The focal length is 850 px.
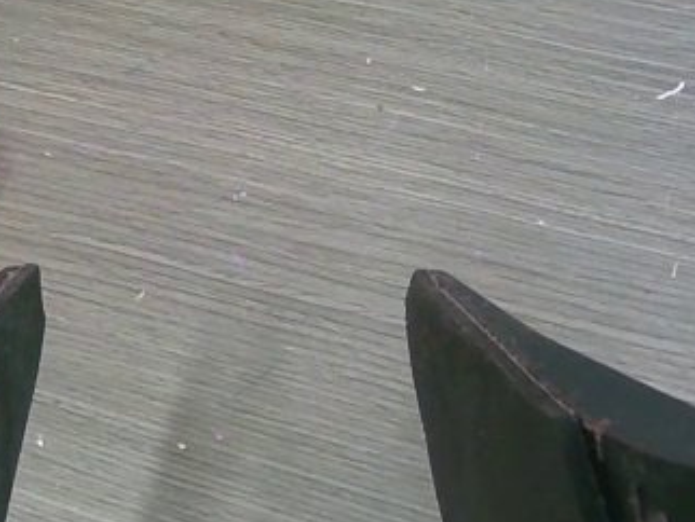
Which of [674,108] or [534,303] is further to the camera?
[674,108]

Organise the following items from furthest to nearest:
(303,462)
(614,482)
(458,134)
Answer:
(458,134) > (303,462) > (614,482)

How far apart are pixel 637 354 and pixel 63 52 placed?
22.6 cm

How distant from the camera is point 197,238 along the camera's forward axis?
0.28 meters

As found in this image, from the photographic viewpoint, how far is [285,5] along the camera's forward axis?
32.0 cm

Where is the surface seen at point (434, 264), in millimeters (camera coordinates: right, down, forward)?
(28, 1, 284)

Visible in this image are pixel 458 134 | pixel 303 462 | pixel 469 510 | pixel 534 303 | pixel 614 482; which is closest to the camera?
pixel 614 482

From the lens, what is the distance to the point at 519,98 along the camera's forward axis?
1.009 feet

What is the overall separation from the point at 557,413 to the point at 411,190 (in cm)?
20.9

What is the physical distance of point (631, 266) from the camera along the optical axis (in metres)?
0.29

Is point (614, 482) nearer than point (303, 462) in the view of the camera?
Yes

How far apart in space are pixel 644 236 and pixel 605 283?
0.02 m

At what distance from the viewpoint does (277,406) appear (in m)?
0.27

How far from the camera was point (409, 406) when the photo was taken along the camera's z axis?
268 millimetres

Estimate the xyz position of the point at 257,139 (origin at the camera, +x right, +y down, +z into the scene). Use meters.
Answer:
(-0.032, -0.043, 0.299)

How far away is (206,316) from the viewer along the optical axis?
275 mm

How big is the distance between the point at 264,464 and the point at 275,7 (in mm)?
169

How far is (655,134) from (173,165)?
0.547 feet

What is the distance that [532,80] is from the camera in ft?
1.02

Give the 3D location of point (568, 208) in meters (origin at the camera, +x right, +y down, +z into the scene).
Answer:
(0.072, -0.018, 0.293)

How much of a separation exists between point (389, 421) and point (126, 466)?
8.1 cm

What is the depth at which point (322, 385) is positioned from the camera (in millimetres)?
269

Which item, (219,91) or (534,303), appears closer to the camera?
(534,303)
